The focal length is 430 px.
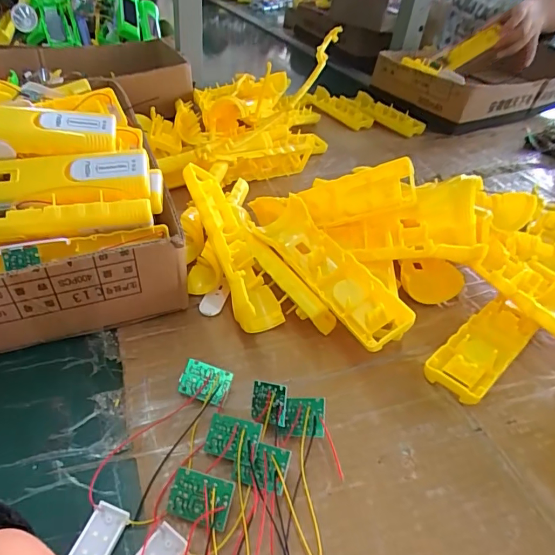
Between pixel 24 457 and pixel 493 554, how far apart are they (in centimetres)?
28.7

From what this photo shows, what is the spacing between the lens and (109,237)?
329 mm

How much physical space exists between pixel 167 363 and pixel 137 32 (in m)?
0.722

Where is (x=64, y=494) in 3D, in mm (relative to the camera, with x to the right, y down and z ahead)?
(-132, 134, 247)

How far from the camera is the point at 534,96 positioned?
0.830 meters

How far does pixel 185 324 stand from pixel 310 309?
4.25 inches

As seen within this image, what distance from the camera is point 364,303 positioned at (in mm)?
338

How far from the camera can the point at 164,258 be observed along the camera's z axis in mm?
321

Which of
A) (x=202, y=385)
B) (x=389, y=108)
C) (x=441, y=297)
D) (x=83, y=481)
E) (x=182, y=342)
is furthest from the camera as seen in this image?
(x=389, y=108)

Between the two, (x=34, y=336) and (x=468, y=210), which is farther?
(x=468, y=210)

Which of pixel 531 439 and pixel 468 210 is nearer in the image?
pixel 531 439

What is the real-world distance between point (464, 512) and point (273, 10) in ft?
6.806

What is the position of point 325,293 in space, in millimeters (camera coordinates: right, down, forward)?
(36, 13, 344)

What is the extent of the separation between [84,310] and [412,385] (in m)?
0.257

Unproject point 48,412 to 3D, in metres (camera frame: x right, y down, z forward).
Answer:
(-0.164, 0.097, 0.287)

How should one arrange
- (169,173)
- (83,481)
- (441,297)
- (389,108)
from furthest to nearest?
(389,108) > (169,173) > (441,297) > (83,481)

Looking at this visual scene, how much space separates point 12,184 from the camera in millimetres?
308

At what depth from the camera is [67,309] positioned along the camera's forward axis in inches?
12.39

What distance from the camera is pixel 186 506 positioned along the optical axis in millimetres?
240

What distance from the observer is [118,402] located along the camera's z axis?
29.7 centimetres

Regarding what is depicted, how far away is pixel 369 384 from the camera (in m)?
0.330

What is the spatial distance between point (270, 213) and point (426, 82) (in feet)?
1.548
